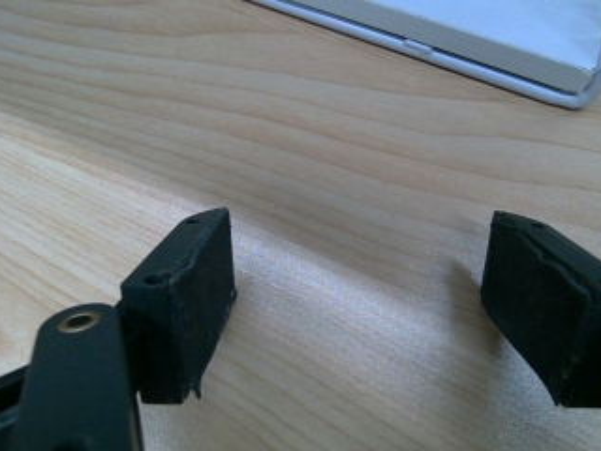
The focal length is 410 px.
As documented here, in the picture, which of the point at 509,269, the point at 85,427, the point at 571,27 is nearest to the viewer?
the point at 85,427

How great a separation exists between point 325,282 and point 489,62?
92 millimetres

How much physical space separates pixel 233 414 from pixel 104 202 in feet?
0.233

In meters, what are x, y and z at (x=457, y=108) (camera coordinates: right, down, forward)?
(0.053, -0.039, 0.133)

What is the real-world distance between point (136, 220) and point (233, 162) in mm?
33

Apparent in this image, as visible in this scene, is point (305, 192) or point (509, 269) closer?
point (509, 269)

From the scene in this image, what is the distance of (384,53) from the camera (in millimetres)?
147

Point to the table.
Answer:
(323,170)

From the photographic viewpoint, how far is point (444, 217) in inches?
4.48

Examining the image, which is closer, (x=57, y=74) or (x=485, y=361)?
(x=485, y=361)

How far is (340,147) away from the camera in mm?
127

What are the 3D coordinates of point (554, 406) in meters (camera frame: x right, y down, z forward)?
(0.058, 0.041, 0.089)

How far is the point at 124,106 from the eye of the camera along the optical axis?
5.51 inches

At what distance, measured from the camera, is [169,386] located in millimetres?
68

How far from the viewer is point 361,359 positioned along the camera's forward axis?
0.317 feet

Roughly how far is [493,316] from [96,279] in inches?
4.02

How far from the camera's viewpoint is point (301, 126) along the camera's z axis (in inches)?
5.20

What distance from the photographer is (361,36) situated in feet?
0.487
